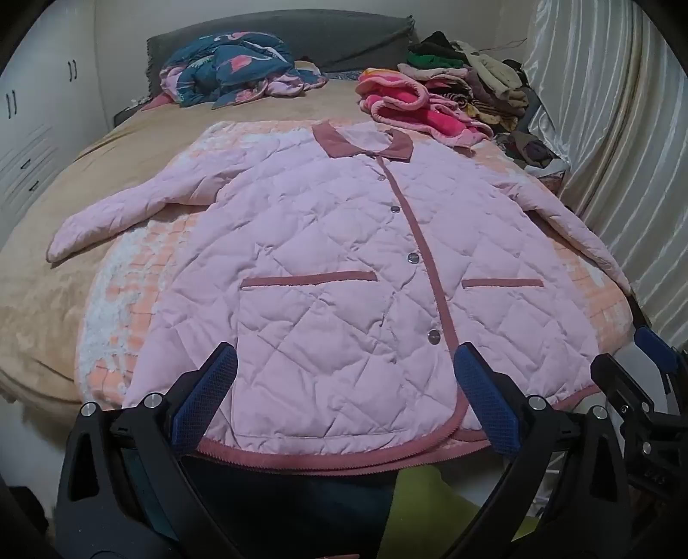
Figure out whether point column 143, row 287 or point column 210, row 201 is nearer the camera.
Answer: Looks like point column 143, row 287.
I want to know how far point column 359, row 168 is from the camera.
Answer: Looks like 46.4 centimeters.
At what distance from the camera does point column 434, row 326 appear?
Answer: Depth: 25.8 centimeters.
If I'm looking through this camera, how far away is point column 427, row 125?
Answer: It's about 75.5 centimeters away.
